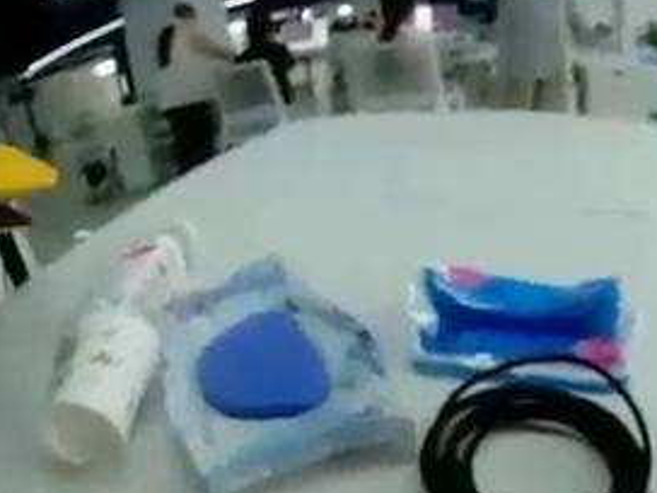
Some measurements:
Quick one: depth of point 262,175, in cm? Roughly 77.7 cm.
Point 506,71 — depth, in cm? I'd say 264.5 cm.
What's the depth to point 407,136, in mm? It's 874 mm away.
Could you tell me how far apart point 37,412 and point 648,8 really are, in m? approx 5.984 m
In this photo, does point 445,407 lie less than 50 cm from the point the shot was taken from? yes
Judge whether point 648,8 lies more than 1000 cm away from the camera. no
